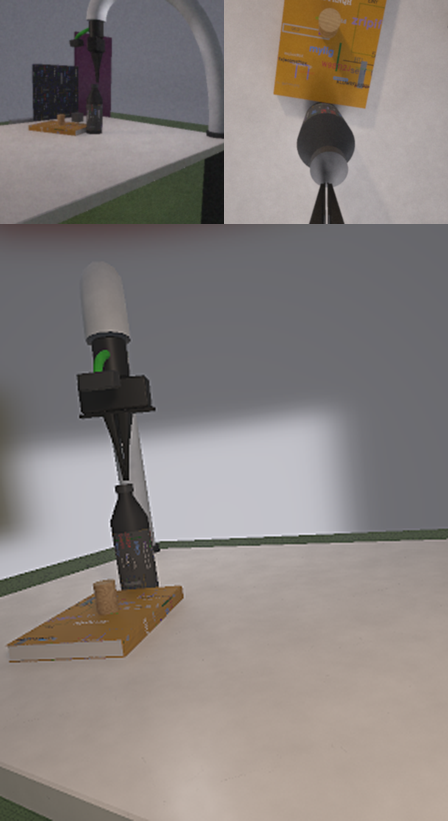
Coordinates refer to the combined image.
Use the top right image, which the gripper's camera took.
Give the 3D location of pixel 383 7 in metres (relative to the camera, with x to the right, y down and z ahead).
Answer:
(0.071, -0.158, 0.296)

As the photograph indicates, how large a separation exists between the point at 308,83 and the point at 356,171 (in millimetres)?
186

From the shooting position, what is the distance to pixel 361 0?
11.46 inches

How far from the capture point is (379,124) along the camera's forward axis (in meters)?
0.348

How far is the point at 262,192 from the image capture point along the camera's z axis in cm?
34.9

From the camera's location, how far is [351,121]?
1.124ft

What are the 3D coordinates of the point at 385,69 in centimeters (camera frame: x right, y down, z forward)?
(8.4, -7.3, 33.3)

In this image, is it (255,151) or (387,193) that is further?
(387,193)

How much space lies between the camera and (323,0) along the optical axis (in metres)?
0.286

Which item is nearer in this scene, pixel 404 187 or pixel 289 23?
pixel 289 23

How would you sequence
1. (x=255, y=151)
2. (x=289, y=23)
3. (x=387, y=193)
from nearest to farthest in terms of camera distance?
(x=289, y=23) < (x=255, y=151) < (x=387, y=193)

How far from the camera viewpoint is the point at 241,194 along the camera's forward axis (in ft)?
1.136

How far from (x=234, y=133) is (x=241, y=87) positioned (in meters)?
0.081

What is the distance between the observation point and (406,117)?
0.351 meters

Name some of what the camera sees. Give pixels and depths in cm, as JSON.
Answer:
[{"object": "bottle", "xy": [325, 134], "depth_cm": 17.8}, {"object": "book", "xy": [329, 59], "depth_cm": 30.1}, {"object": "cylinder", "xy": [329, 23], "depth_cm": 25.3}]

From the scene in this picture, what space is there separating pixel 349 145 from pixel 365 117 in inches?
6.28

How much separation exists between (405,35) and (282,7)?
20.6cm

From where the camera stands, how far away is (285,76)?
299 millimetres
